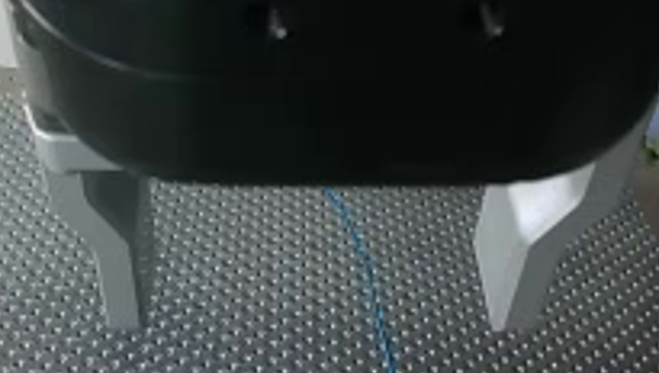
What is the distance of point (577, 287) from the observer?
89.8 centimetres

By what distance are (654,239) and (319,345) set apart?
15.40 inches

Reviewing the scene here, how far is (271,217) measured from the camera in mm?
920

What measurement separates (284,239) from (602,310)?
0.287 metres

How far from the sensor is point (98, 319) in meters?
0.763

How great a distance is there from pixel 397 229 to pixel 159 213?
22.5 centimetres

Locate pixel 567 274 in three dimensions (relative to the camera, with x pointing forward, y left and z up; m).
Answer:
(0.912, -0.216, -0.082)

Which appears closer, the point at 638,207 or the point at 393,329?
the point at 393,329

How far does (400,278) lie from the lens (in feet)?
2.855

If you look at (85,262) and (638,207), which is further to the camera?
(638,207)

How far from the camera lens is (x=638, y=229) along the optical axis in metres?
0.993

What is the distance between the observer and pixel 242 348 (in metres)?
0.761

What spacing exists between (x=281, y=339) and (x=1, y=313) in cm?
22.4

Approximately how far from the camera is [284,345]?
77.1cm

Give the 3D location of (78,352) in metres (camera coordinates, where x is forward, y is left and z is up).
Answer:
(0.730, 0.192, -0.127)

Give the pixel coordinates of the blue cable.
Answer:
[377, 307]

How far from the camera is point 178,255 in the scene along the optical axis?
848 mm
